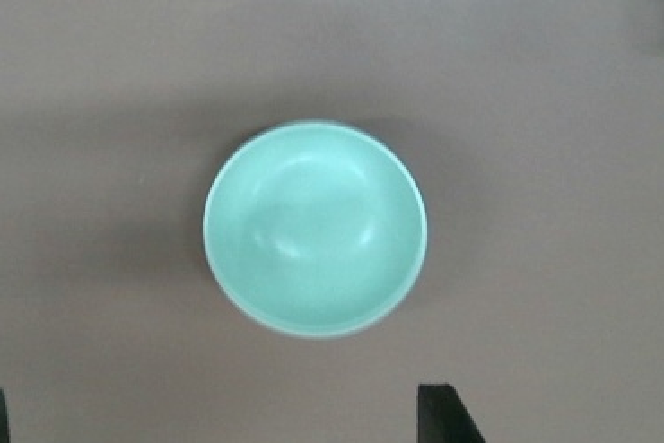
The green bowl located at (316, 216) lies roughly 29.9 cm from the fingertips.
